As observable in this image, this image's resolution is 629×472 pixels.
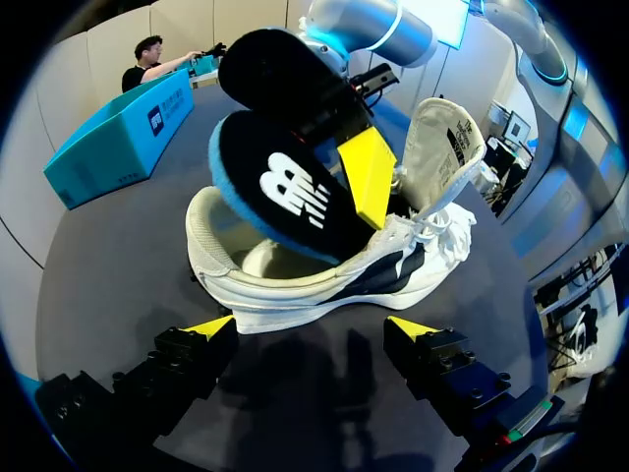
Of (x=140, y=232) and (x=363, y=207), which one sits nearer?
(x=363, y=207)

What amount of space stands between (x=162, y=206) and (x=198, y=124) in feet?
0.906

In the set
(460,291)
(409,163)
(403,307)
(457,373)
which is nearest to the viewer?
(457,373)

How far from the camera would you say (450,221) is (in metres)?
0.131

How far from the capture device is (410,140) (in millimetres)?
123

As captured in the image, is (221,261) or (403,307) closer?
(221,261)

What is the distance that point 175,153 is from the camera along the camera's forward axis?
31.3 centimetres

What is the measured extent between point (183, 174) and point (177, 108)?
0.842 feet

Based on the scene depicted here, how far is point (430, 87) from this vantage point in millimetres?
1501

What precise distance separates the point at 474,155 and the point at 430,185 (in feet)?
0.183

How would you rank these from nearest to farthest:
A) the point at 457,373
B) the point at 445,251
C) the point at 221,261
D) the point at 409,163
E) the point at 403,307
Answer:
1. the point at 457,373
2. the point at 221,261
3. the point at 409,163
4. the point at 445,251
5. the point at 403,307

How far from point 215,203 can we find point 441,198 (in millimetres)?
122

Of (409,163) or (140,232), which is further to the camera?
(140,232)

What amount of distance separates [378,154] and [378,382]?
0.603 ft

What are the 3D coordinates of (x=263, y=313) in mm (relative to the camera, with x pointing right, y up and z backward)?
(-37, -55, -149)

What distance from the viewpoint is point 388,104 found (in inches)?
21.52

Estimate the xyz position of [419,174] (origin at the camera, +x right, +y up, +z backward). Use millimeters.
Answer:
(80, 50, -136)

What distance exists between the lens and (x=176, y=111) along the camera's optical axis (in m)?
0.349

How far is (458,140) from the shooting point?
0.301 ft

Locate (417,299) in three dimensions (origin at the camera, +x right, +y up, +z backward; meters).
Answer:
(0.104, -0.058, -0.182)

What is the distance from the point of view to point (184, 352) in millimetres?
56

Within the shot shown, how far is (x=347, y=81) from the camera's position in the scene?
0.369ft

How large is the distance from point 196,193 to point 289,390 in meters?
0.271
